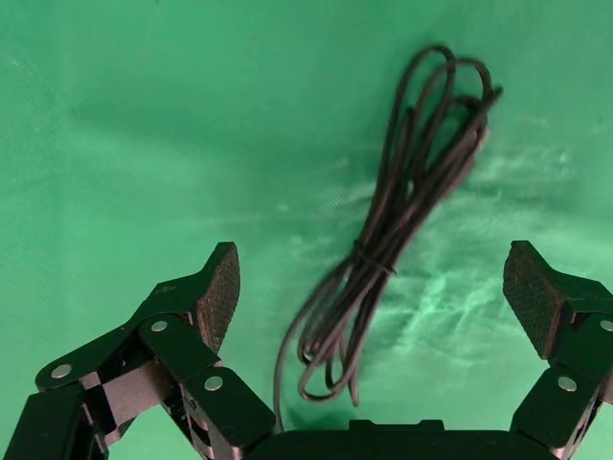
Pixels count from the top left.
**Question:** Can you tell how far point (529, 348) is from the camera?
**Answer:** 18.8 centimeters

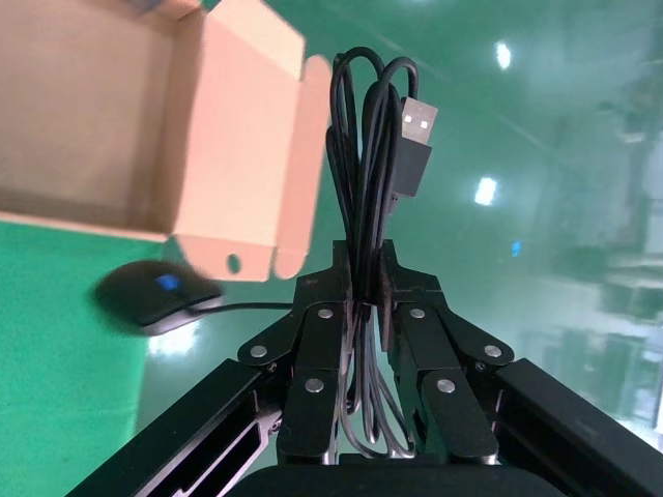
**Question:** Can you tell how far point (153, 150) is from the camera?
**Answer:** 48.6 centimeters

